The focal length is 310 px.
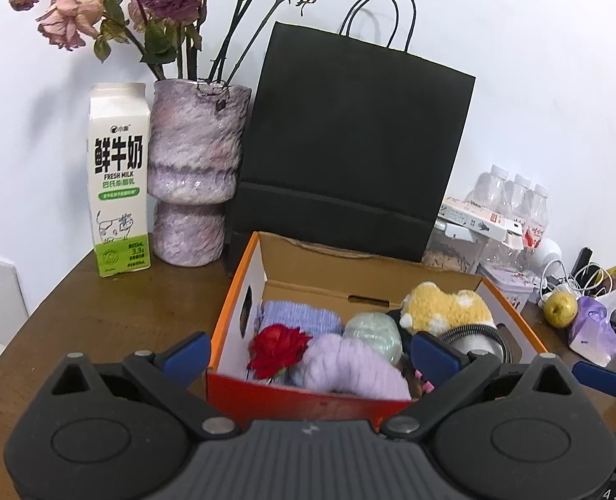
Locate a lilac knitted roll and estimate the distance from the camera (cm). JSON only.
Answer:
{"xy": [351, 369], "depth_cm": 20.6}

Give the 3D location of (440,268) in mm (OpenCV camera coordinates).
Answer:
(178, 24, 396)

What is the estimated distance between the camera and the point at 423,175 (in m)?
0.36

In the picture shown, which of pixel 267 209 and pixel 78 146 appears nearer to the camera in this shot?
pixel 267 209

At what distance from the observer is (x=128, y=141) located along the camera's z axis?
11.37 inches

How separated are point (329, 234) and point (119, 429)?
0.35 m

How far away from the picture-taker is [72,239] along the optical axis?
482 mm

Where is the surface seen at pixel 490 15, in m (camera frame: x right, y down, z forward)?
(0.308, -0.401, 0.351)

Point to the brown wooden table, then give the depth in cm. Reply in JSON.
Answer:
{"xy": [115, 313], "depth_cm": 28.6}

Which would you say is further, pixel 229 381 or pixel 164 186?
pixel 164 186

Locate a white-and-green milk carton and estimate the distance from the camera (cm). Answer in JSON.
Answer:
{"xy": [118, 178], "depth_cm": 29.8}

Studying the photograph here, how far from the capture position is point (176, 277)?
0.37m

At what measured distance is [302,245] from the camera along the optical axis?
0.38m

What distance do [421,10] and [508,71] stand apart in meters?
0.19

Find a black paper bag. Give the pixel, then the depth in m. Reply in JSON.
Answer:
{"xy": [351, 144], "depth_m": 0.347}

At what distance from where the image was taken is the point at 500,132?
44.7 cm

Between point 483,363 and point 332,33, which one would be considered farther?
point 332,33

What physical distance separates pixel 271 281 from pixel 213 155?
17.1 centimetres

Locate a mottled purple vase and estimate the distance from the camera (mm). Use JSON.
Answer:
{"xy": [191, 174], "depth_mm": 334}

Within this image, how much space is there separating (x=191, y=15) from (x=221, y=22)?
0.590ft

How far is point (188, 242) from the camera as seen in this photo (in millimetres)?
383

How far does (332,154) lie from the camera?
35.2 cm
